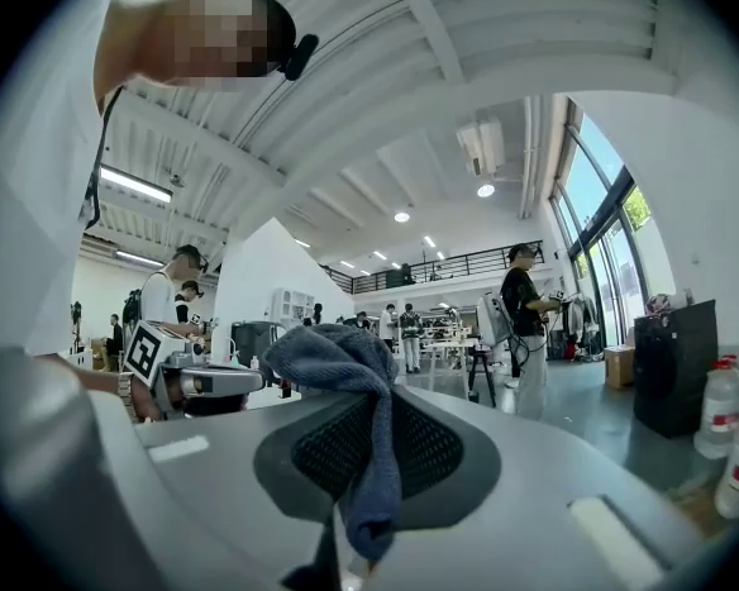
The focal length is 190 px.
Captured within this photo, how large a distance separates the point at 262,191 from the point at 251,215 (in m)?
0.42

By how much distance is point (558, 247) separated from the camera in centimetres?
369.8

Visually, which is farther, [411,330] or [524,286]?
[411,330]

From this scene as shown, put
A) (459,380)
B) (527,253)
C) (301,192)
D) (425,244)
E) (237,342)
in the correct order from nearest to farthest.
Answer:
1. (527,253)
2. (301,192)
3. (237,342)
4. (459,380)
5. (425,244)

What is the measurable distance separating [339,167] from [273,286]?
122.86 inches

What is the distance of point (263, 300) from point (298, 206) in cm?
514.3

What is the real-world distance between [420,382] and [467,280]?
4125 millimetres

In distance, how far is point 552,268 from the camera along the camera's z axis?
4.24m

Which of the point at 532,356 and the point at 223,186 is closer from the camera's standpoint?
the point at 532,356

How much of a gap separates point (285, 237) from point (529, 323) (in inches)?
196.78

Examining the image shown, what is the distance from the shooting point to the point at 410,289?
7.25m

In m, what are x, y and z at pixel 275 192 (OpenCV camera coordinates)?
(-1.112, -1.188, 1.970)

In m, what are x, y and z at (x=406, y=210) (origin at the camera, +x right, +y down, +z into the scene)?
(1.531, -3.557, 7.496)

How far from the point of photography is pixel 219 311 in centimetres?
260.7

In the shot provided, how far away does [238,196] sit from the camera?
2.19 metres

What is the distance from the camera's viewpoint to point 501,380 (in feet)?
8.87

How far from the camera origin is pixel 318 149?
1.57 m

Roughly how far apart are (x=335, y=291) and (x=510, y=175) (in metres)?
6.41

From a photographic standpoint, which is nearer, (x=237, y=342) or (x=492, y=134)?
(x=237, y=342)

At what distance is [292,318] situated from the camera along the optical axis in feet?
13.91

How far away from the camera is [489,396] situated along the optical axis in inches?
82.78

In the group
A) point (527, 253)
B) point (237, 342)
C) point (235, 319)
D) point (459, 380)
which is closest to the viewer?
point (527, 253)

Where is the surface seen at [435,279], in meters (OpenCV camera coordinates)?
(2.507, -0.627, 6.937)
